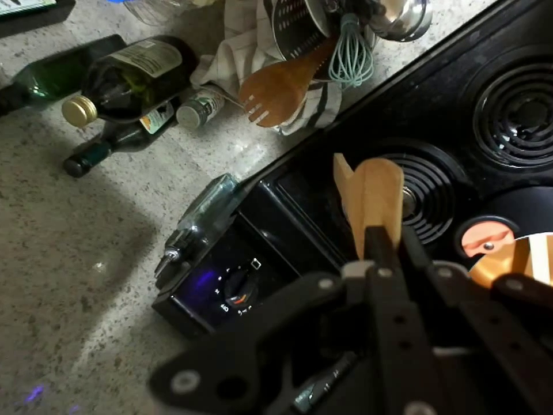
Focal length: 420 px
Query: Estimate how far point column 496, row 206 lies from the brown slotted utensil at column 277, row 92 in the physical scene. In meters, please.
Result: around 0.378 m
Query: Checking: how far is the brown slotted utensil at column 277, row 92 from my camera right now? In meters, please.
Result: around 0.450 m
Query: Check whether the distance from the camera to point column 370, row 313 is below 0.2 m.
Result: yes
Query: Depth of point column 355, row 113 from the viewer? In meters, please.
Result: around 0.644 m
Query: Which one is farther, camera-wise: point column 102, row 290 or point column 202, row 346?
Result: point column 102, row 290
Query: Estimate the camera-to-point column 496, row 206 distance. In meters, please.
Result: around 0.603 m
